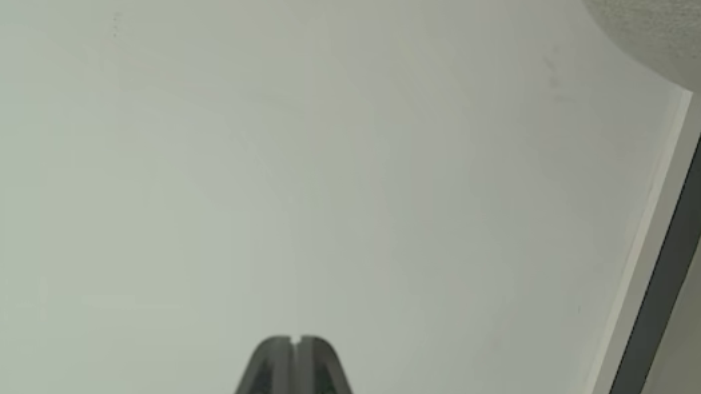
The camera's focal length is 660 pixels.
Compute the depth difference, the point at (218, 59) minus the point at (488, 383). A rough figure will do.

-154 millimeters

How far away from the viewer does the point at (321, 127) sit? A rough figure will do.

651 millimeters

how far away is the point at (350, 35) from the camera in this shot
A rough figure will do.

631 millimeters

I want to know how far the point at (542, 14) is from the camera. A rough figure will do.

653 millimeters

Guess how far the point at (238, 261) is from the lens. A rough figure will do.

677 millimeters

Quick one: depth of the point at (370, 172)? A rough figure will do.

672 millimeters

